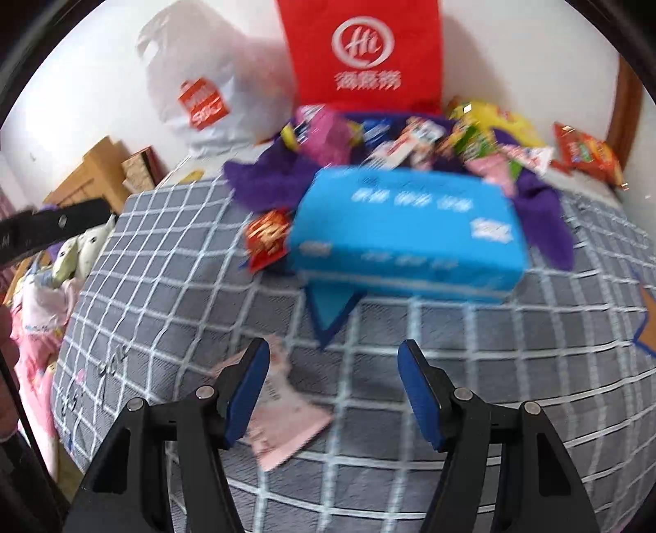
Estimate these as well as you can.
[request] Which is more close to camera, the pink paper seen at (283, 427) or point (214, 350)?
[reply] the pink paper seen at (283, 427)
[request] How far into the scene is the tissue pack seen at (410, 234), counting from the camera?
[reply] The depth is 5.6 inches.
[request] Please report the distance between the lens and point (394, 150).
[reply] It's about 8.6 inches away.
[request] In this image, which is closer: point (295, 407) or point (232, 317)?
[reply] I'd say point (295, 407).
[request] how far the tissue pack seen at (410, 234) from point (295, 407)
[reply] 4.7 inches
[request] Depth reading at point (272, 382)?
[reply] Maybe 5.5 inches.
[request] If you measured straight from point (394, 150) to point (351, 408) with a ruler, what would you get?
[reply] Straight line: 8.8 inches.
